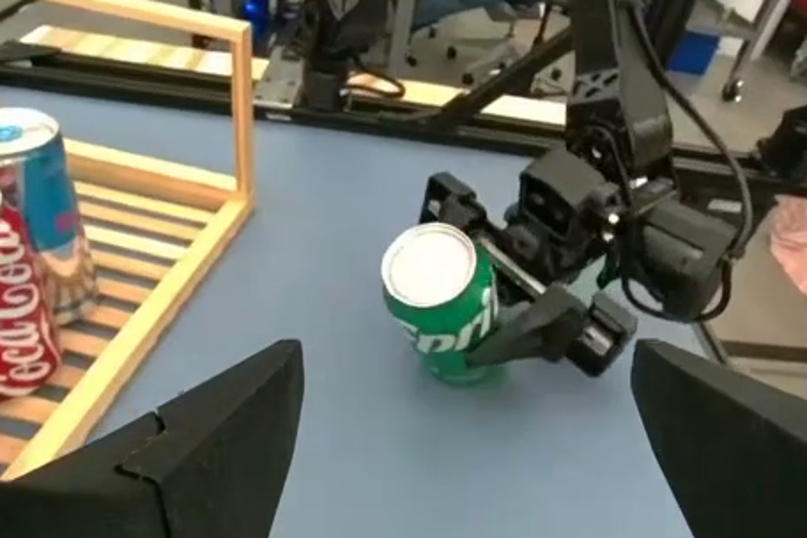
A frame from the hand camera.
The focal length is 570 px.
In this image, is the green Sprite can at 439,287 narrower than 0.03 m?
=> No.
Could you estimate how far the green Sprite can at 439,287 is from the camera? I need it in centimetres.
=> 33.2 cm.
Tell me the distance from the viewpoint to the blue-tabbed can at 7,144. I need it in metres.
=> 0.314 m.
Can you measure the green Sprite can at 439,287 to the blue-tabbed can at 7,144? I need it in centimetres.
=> 25.3 cm.
